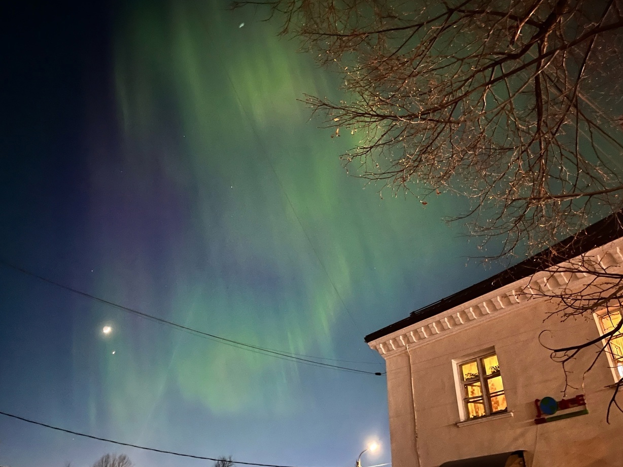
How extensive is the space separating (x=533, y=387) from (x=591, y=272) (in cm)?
654

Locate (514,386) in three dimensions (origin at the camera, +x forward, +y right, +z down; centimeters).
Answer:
(966, 487, 365)

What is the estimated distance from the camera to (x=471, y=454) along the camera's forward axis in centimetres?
980

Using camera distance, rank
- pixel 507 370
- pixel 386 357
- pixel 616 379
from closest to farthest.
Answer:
1. pixel 616 379
2. pixel 507 370
3. pixel 386 357

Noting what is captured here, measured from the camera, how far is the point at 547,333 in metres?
9.51

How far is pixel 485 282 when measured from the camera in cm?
1100

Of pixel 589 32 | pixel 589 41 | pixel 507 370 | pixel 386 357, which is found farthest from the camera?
pixel 386 357

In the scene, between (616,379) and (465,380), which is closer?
(616,379)

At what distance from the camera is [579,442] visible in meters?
8.24

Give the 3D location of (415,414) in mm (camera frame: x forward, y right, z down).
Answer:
(11421, 2957, 5124)

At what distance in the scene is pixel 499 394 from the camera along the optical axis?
1008 cm

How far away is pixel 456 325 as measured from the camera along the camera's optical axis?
11.5 metres

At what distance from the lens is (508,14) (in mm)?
4368

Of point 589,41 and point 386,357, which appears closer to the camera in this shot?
point 589,41

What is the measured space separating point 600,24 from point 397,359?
1031 cm

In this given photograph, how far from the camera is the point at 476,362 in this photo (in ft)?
35.9

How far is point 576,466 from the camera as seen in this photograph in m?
8.10

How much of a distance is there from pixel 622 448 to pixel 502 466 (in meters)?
2.22

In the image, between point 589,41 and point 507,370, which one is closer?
point 589,41

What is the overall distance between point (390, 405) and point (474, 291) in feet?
14.2

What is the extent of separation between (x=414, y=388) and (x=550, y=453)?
3.80 m

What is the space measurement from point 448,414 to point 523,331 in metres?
2.94

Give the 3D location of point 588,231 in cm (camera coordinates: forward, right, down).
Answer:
(924, 633, -5)
